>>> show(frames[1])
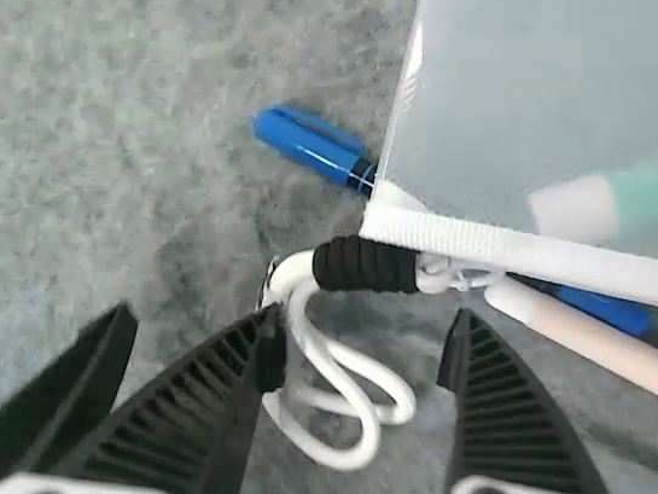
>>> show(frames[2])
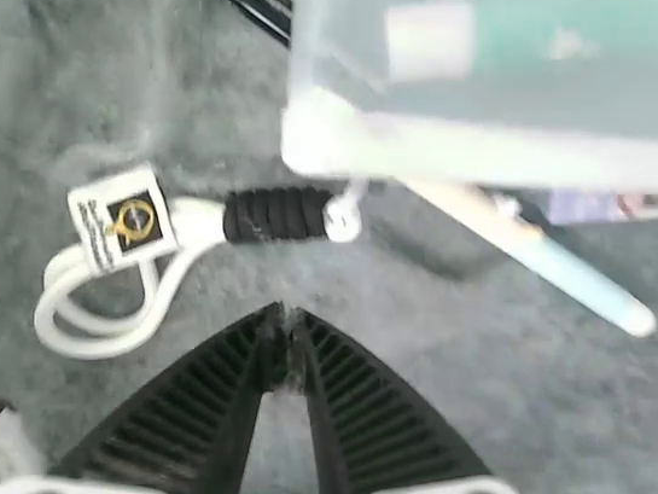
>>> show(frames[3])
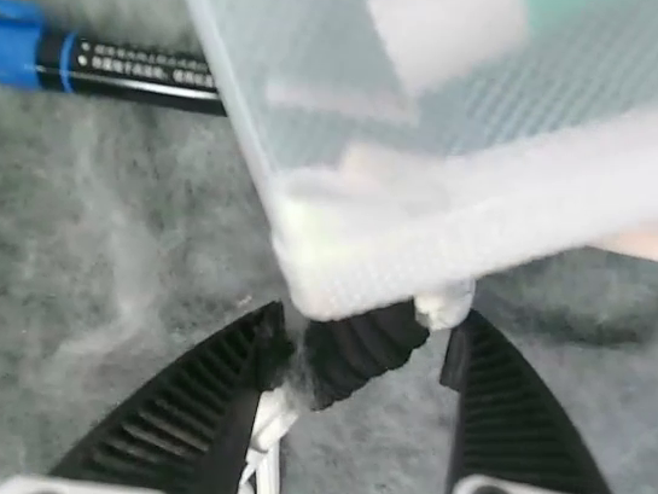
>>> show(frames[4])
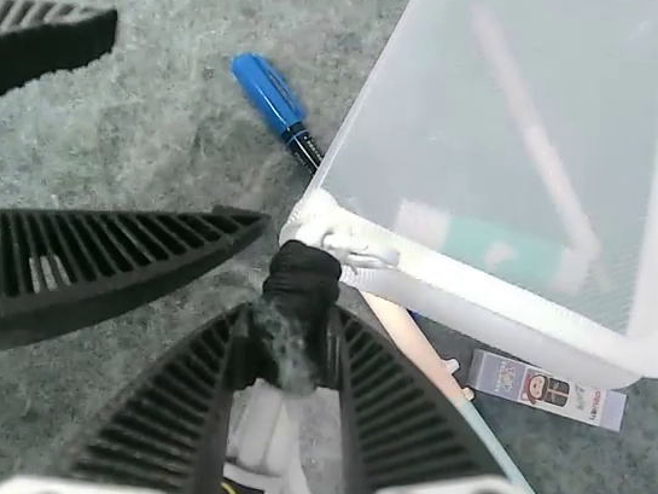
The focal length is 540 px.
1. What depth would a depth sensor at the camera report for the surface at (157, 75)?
254 millimetres.
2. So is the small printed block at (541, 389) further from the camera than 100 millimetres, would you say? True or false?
True.
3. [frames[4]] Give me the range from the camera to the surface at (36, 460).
227 millimetres.
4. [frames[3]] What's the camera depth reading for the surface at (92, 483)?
78 millimetres.
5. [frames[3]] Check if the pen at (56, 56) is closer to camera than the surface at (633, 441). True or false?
True.
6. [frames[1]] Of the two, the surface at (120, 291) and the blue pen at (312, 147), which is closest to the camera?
The blue pen at (312, 147).
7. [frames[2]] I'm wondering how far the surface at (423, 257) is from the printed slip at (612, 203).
60 millimetres.
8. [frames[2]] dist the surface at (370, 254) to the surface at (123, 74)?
96 millimetres.
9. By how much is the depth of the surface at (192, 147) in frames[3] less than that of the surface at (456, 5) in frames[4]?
144 millimetres.
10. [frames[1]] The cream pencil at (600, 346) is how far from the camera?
164 millimetres.
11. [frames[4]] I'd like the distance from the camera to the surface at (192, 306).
238 millimetres.
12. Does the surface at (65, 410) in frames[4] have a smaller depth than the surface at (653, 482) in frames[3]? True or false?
False.
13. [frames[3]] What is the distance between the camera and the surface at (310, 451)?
150 millimetres.
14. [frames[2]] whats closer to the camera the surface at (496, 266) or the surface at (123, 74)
The surface at (123, 74).
